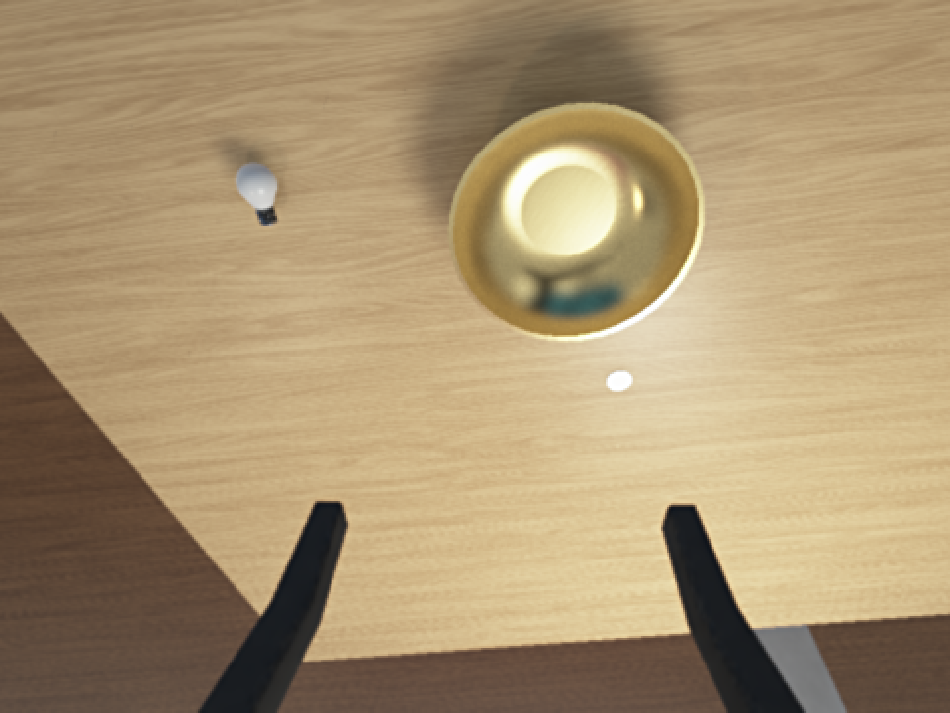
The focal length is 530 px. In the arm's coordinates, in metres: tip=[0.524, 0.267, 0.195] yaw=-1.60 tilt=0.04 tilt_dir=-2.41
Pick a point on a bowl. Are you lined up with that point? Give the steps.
Bowl: at (576, 220)
Spot straight below the gripper: (496, 170)
Offset right in the picture ≈ 0.054 m
Offset up in the picture ≈ -0.038 m
Picture right, in the arm's axes = (cos(yaw), sin(yaw)) = (cos(-1.60), sin(-1.60)) = (-0.029, -1.000)
Picture up, in the arm's axes = (-sin(yaw), cos(yaw)) = (1.000, -0.029)
Move = offset right * picture right + offset up * picture up = 0.054 * (-0.029, -1.000) + (-0.038) * (1.000, -0.029) = (-0.040, -0.053) m
Goal = tip + move = (0.524, 0.267) + (-0.040, -0.053) = (0.484, 0.214) m
Length of the move = sqrt((-0.040)^2 + (-0.053)^2) = 0.066 m
Lined up (within 0.02 m)? 0.066 >= 0.02, so no
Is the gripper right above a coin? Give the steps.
Coin: at (618, 381)
Spot straight below the gripper: (496, 170)
Offset right in the picture ≈ 0.105 m
Offset up in the picture ≈ -0.187 m
Picture right, in the arm's axes = (cos(yaw), sin(yaw)) = (cos(-1.60), sin(-1.60)) = (-0.029, -1.000)
Picture up, in the arm's axes = (-sin(yaw), cos(yaw)) = (1.000, -0.029)
Move = offset right * picture right + offset up * picture up = 0.105 * (-0.029, -1.000) + (-0.187) * (1.000, -0.029) = (-0.190, -0.100) m
Goal = tip + move = (0.524, 0.267) + (-0.190, -0.100) = (0.334, 0.167) m
Length of the move = sqrt((-0.190)^2 + (-0.100)^2) = 0.215 m
Lined up (within 0.02 m)? 0.215 >= 0.02, so no
